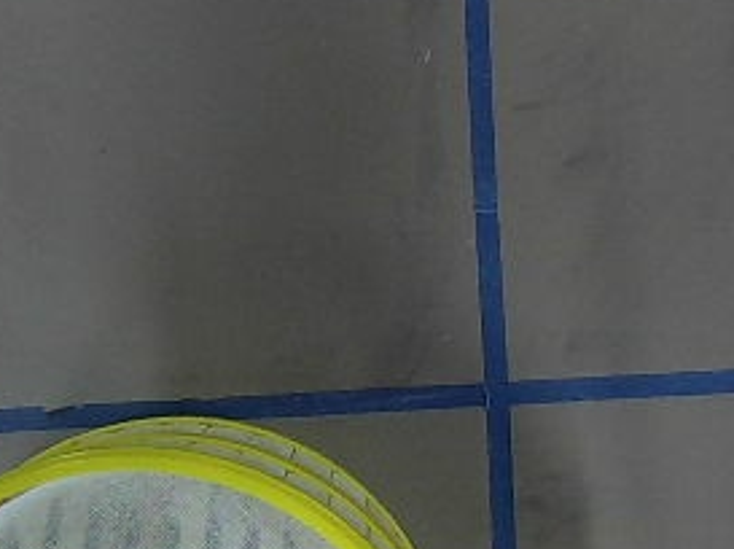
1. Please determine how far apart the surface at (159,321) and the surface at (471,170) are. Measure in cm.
Roughly 14.5 cm.
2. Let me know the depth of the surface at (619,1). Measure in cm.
Roughly 52.1 cm.
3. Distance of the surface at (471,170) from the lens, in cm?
Roughly 52.1 cm.
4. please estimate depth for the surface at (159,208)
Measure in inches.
Roughly 20.6 in.
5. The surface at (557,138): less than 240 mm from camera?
No.
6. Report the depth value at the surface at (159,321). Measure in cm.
Roughly 52.2 cm.
